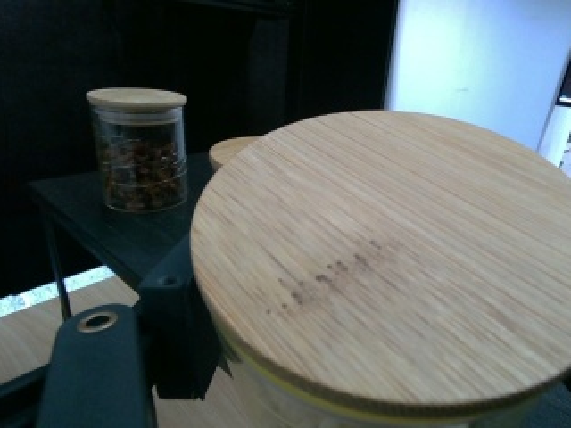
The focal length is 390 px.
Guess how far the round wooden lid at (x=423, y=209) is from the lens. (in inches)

3.1 in

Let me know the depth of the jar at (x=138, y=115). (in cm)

27.6 cm

